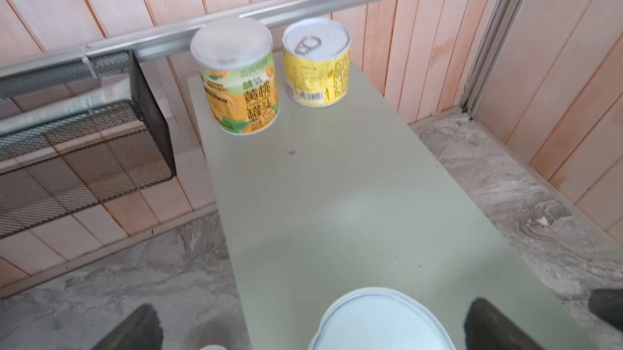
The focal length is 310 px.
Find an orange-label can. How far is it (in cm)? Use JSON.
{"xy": [245, 90], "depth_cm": 29.7}
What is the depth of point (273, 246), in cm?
25.6
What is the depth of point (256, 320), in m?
0.222
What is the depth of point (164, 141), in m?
0.422
